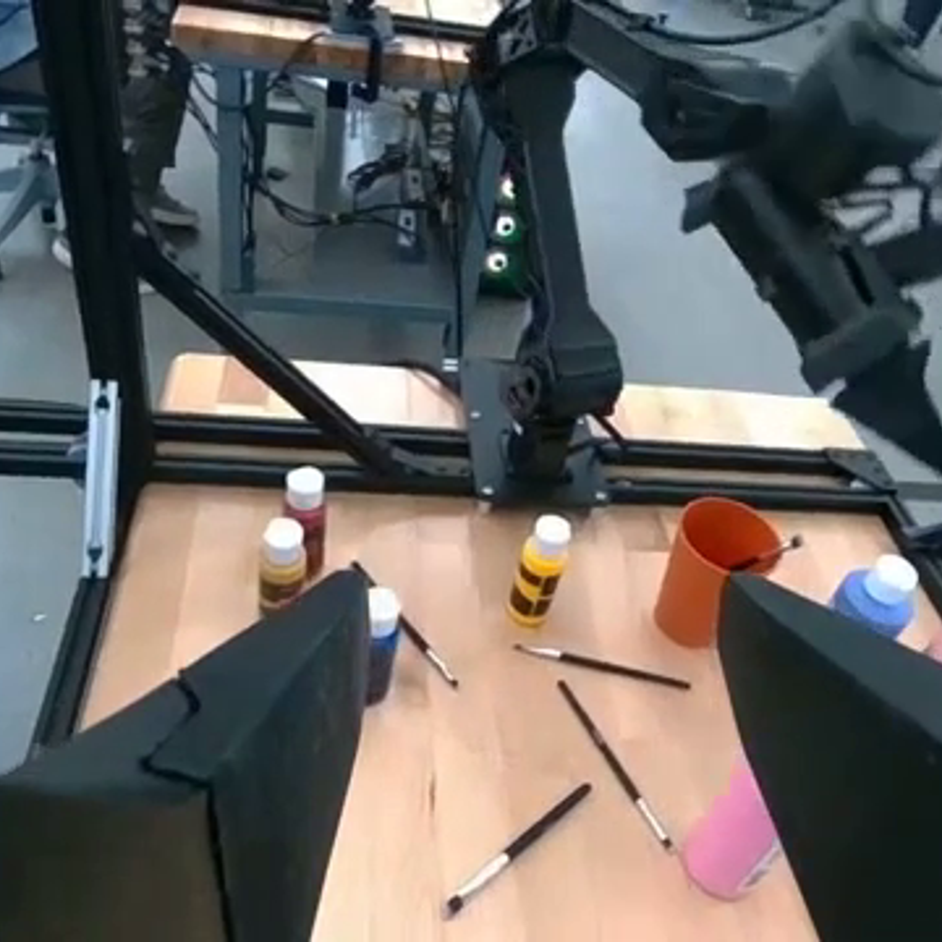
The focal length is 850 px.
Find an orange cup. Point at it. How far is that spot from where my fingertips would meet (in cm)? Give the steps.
Where the fingertips would meet: pixel (557, 609), depth: about 10.9 cm
Orange cup: pixel (726, 535), depth: about 68.6 cm
Ahead = object depth - fingertip depth = 68.6 - 10.9 = 57.7 cm
Right of the fingertips: about 19.2 cm
Down from the fingertips: about 3.8 cm
Distance = sqrt(ahead^2 + right^2 + down^2) = sqrt(57.7^2 + 19.2^2 + 3.8^2) = 60.9 cm
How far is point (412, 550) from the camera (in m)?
0.73
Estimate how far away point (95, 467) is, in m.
0.66
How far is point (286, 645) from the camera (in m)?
0.08
